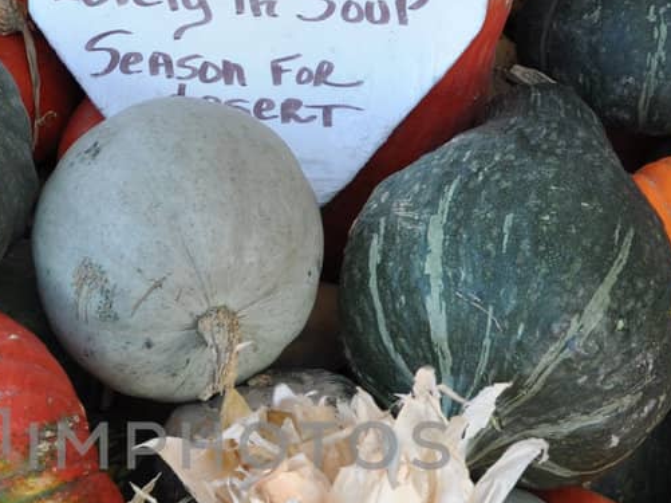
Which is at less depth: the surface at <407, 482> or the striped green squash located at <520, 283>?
the surface at <407, 482>
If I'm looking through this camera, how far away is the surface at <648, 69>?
95.7 cm
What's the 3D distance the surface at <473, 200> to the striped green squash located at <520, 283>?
4.5 cm
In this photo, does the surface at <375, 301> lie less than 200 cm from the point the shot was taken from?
yes
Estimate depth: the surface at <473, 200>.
84.1 cm
